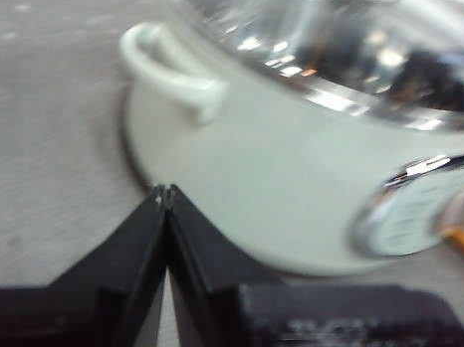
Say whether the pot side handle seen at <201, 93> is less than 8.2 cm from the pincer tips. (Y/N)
N

